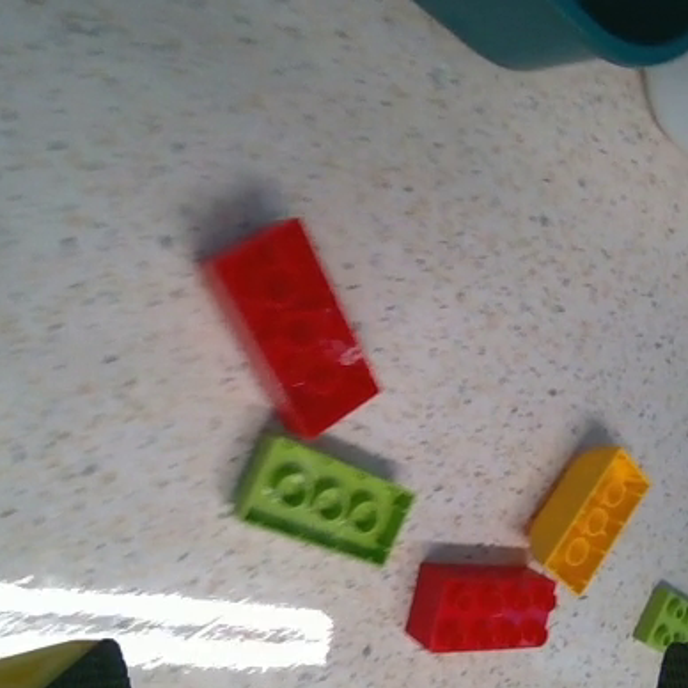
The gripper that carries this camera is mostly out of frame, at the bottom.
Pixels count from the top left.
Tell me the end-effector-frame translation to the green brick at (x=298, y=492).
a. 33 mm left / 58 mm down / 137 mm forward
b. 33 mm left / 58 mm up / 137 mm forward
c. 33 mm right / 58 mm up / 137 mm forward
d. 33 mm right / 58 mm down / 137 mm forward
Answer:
a
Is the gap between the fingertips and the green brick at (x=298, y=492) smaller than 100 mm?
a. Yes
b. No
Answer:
b
